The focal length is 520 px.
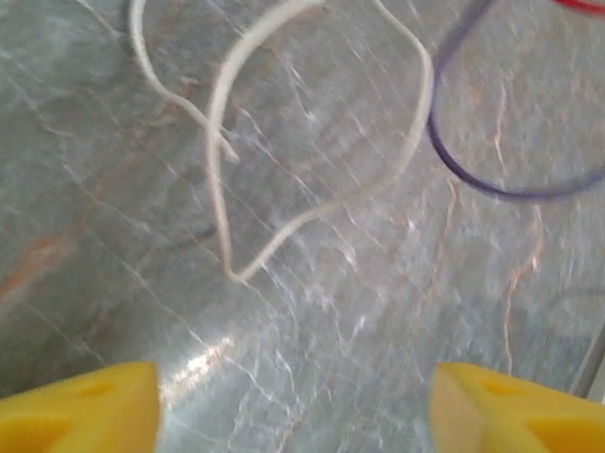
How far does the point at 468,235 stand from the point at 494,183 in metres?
0.035

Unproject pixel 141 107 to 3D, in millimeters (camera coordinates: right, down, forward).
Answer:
(-38, -28, 117)

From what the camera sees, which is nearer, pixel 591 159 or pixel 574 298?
pixel 574 298

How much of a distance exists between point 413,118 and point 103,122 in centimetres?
12.1

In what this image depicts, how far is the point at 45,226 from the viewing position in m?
0.102

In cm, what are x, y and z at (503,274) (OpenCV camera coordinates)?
(9.1, 2.2, 23.5)

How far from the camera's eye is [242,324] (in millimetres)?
135

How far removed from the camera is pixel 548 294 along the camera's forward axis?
26.7 centimetres

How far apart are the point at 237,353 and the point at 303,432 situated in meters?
0.034

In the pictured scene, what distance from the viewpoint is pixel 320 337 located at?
0.154 metres

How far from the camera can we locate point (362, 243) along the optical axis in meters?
0.169

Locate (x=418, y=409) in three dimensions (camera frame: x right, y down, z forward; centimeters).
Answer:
(4.1, 6.4, 18.6)

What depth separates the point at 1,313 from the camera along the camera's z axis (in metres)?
0.096

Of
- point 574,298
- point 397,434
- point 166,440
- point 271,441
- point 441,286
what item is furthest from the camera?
point 574,298

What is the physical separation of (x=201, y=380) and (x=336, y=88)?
0.319 ft

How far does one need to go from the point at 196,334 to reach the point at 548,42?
10.63 inches

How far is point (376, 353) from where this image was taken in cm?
17.1

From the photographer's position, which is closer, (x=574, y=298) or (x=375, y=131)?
(x=375, y=131)

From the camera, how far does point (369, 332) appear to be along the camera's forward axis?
0.169 m

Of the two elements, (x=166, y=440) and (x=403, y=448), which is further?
(x=403, y=448)

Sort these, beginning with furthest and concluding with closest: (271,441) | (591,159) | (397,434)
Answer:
(591,159), (397,434), (271,441)

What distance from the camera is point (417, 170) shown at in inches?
7.60

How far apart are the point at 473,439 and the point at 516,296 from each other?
0.179 metres
